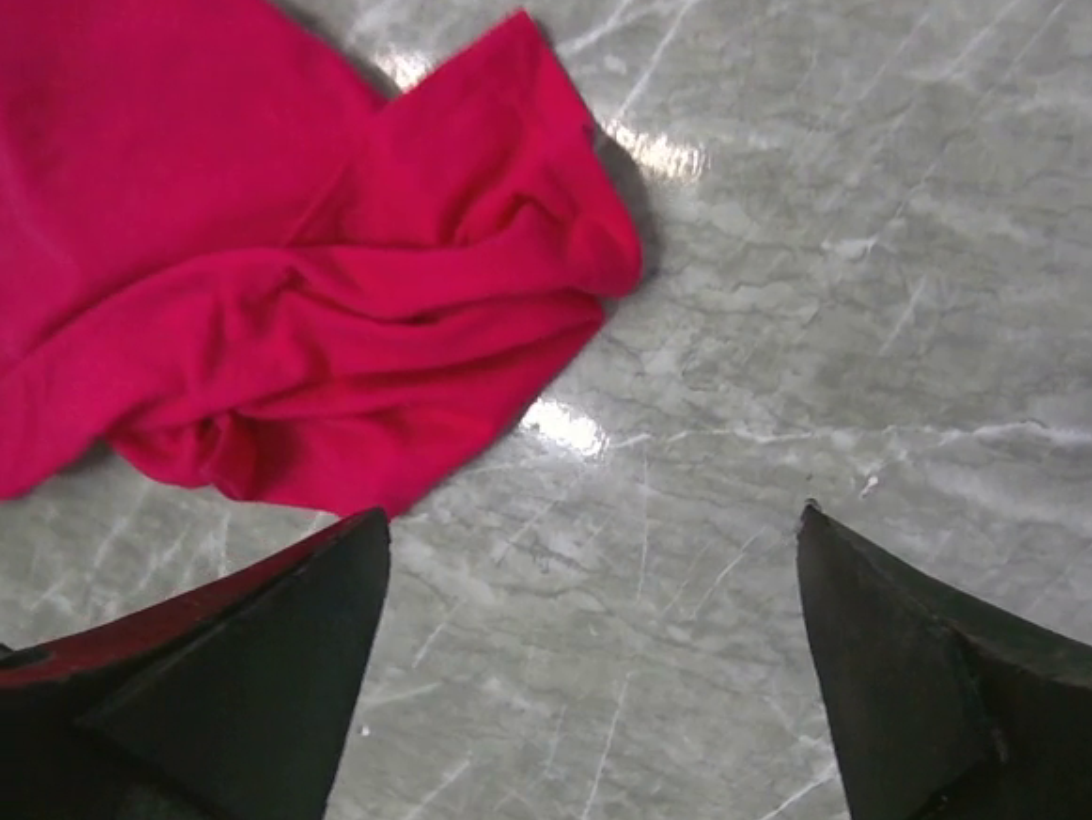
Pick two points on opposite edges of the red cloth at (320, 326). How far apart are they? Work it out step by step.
Actual span ≈ 19.0 cm
Endpoints: (320, 44), (320, 508)
Span in pixels = 508 - 44 = 464 px
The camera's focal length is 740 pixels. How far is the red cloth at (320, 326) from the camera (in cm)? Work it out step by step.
Depth = focal length * actual span / span in pixels = 740 * 19.0 / 464 = 30.3 cm
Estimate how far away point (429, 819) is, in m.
0.356
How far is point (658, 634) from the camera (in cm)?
30.0
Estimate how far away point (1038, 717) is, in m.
0.063
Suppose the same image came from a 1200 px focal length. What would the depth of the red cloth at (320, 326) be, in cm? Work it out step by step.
Depth = focal length * actual span / span in pixels = 1200 * 19.0 / 464 = 49.1 cm
